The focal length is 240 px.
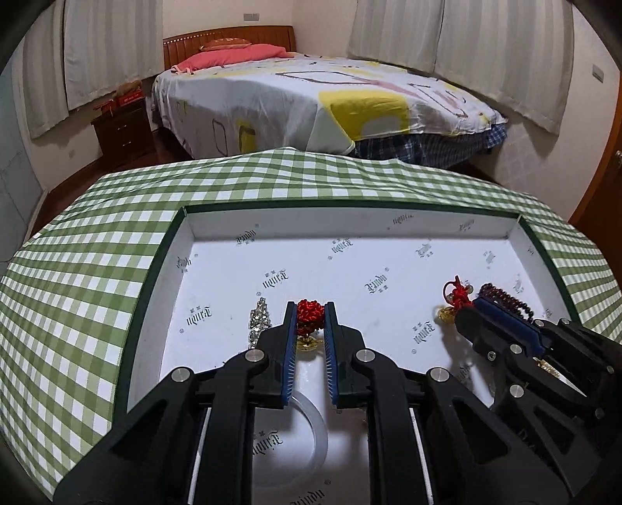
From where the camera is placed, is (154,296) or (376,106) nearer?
(154,296)

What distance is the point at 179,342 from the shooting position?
12.9 centimetres

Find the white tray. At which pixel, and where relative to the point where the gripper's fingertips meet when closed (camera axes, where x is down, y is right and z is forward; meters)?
(217, 280), offset (-0.014, -0.068, 0.032)

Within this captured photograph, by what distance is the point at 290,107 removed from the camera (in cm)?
33.9

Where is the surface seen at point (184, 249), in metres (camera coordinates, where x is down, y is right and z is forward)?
(-0.001, -0.099, 0.168)

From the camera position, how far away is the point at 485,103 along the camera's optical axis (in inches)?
36.87

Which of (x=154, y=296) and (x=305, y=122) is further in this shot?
(x=305, y=122)

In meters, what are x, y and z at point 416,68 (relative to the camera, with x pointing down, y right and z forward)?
(-1.232, 0.709, 1.145)

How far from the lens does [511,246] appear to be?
0.197m

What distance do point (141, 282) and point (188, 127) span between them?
38.20 inches

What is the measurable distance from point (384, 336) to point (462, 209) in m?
0.134

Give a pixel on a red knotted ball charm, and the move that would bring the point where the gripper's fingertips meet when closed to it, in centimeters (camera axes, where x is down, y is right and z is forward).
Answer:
(309, 316), offset (-0.2, -0.1, -1.2)

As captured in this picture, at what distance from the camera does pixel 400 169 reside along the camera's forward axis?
0.327 meters

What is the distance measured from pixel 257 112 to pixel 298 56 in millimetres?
1871

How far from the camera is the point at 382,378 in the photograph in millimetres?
66

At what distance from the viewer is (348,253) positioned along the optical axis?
18.3 centimetres

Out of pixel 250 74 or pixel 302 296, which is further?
pixel 250 74

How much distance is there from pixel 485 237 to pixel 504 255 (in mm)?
28

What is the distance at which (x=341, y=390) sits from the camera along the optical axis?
0.065 meters
